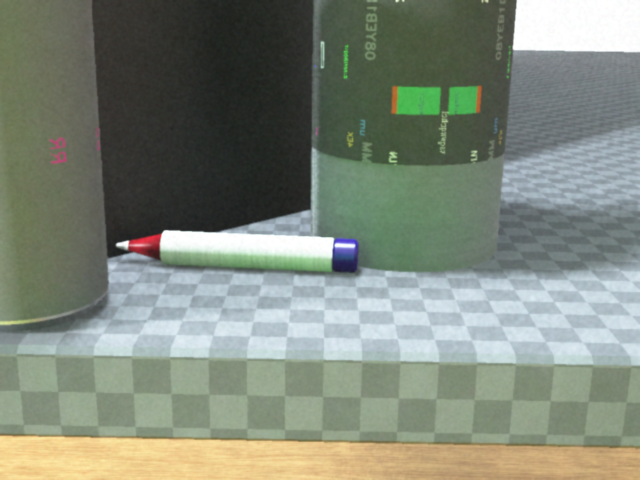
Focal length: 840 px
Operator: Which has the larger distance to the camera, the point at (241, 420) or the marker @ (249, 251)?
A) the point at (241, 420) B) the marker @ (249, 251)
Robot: B)
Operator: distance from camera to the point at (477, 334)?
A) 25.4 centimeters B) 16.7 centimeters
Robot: A)
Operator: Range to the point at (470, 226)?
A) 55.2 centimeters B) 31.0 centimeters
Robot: B)
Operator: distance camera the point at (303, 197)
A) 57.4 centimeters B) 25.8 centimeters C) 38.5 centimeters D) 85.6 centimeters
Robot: C)
